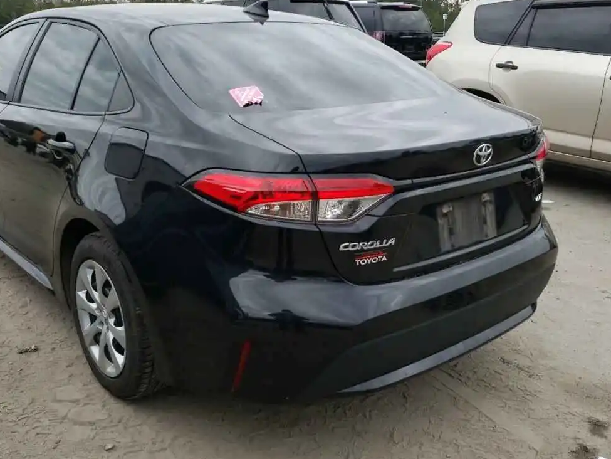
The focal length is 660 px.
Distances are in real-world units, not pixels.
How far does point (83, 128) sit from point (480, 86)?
184 inches

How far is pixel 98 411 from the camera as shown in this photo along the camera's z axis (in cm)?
274

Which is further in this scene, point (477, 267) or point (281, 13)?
point (281, 13)

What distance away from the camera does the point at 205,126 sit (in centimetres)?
229

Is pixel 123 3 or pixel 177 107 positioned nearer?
pixel 177 107

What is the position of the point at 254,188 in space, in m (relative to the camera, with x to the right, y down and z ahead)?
(-0.16, -0.13, 2.08)

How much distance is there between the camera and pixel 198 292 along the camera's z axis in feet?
7.23

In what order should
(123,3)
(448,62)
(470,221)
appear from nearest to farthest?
(470,221), (123,3), (448,62)

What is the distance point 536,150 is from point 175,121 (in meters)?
1.45

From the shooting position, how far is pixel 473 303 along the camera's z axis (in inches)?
95.9

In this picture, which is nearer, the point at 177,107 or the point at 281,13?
the point at 177,107

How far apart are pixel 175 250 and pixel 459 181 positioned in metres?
1.02

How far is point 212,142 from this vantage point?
2232 mm

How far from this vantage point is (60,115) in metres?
2.94

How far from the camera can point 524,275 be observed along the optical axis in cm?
266

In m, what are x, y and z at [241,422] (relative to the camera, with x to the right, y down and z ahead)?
(-0.26, 0.79, 2.70)

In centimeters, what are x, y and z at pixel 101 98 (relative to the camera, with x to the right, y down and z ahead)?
(-86, -55, 275)

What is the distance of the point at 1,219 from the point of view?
360 cm

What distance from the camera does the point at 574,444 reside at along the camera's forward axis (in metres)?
2.63

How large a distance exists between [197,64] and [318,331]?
4.00 ft

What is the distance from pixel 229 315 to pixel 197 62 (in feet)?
3.61

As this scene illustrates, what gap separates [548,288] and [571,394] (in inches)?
47.9

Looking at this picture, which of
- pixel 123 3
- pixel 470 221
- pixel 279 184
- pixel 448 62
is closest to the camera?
pixel 279 184
